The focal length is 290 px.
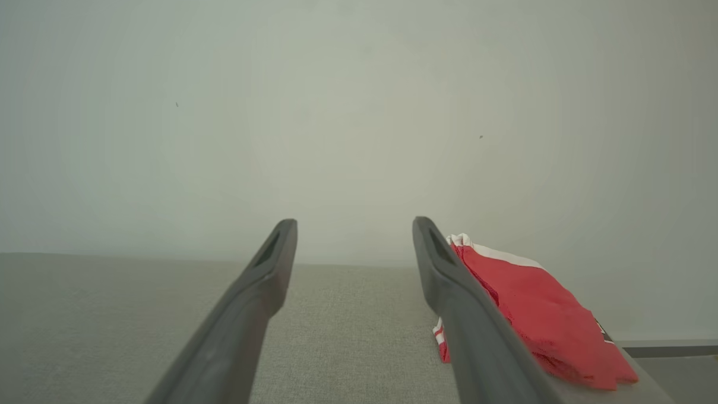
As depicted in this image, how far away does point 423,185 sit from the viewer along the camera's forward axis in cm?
59.4

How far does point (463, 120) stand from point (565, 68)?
20.4 cm

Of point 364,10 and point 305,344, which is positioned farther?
point 364,10

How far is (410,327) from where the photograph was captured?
34.0cm

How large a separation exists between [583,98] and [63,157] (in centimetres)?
104.6

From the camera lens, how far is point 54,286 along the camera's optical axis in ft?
1.228

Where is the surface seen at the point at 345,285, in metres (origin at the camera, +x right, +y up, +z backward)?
(-0.020, -0.125, -0.428)

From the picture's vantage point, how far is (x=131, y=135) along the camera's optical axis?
22.96 inches

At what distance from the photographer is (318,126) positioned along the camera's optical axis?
569 millimetres

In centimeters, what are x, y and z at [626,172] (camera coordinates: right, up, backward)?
(55.0, 6.1, -57.1)

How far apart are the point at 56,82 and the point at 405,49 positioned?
67.3 centimetres

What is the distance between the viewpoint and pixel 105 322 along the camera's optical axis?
315 millimetres

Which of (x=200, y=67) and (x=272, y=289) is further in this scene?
(x=200, y=67)

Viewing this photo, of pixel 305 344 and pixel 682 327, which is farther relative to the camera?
pixel 682 327

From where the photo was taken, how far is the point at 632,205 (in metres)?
0.588

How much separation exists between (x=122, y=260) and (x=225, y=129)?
0.288 m

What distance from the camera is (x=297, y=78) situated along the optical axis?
54.9 cm

